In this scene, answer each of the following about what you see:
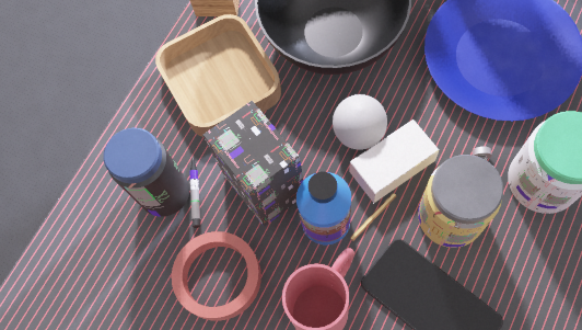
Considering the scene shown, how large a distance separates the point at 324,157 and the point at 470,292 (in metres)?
0.24

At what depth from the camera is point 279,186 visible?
652 millimetres

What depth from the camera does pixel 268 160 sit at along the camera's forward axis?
0.62 m

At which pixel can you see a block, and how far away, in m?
[393, 160], 0.705 m

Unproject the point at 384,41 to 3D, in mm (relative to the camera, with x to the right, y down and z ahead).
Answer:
(122, -160, 780)

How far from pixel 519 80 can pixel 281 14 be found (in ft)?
1.06

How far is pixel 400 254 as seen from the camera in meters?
0.69

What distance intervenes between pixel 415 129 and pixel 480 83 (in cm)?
12.5

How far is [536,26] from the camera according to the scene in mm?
789

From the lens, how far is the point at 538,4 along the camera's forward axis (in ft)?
2.59

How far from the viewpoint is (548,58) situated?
2.534ft

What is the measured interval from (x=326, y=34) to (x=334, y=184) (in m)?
0.29

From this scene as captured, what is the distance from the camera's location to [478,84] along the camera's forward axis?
768mm

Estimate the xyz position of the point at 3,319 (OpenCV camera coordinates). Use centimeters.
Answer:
(-33.7, 18.2, 70.8)

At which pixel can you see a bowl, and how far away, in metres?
[333, 4], 0.830 metres

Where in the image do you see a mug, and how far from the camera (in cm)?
(318, 298), 68.2 cm

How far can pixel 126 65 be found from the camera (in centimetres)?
171.9
